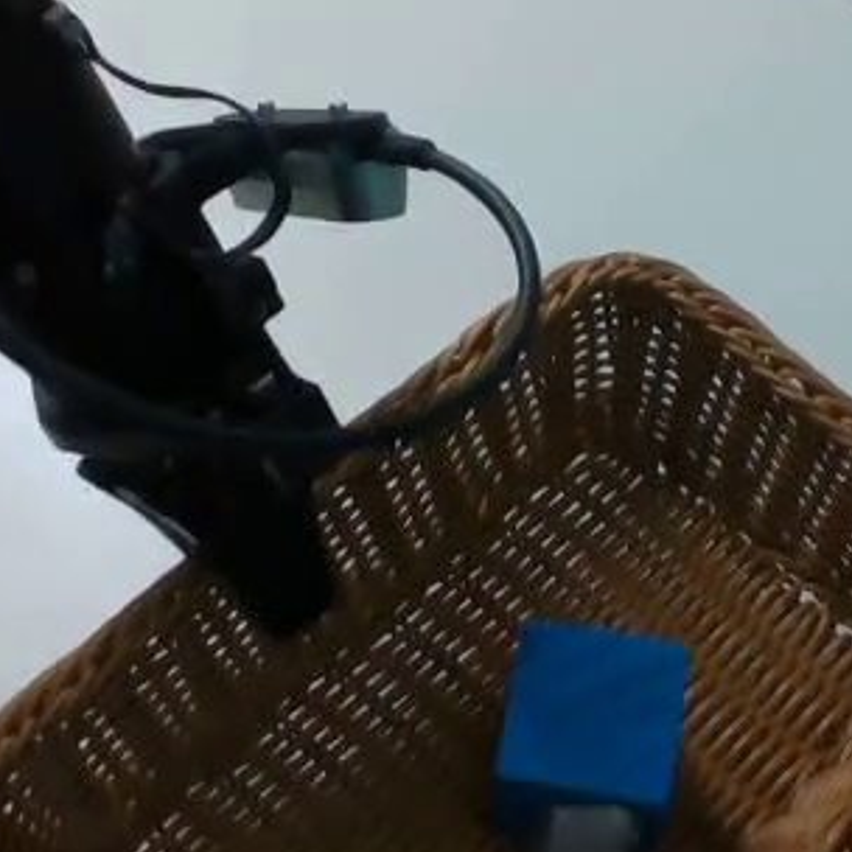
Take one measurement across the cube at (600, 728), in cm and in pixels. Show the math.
Actual span ≈ 4.9 cm
Edge pixels: (506, 720), (681, 736)
Span in the image = √((681 - 506)² + (736 - 720)²) = 176 px
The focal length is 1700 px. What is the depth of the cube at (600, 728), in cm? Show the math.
Depth = focal length · actual span / span in the image = 1700 · 4.9 / 176 = 47.3 cm
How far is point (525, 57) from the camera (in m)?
0.782
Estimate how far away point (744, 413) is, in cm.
56.9
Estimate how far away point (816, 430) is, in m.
0.544
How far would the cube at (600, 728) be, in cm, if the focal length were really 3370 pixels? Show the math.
Depth = focal length · actual span / span in the image = 3370 · 4.9 / 176 = 93.8 cm
